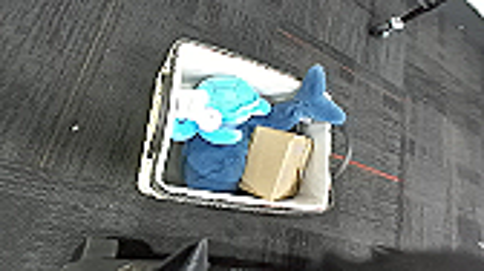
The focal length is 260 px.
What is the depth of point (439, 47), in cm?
125.1
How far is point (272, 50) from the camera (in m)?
0.79
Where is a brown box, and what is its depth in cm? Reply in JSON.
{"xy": [275, 162], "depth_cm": 50.5}
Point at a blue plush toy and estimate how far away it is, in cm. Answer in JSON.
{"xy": [217, 108], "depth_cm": 51.9}
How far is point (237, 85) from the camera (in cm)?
54.0
